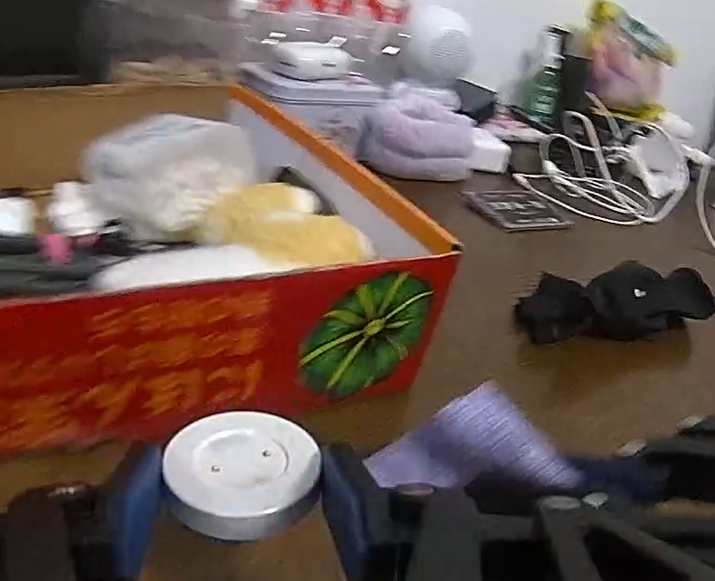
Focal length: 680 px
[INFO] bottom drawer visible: N.
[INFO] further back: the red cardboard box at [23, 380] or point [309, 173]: Point [309, 173].
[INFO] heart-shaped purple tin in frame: N.
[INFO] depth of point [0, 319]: 17.0 cm.
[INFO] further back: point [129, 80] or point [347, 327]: Point [129, 80].
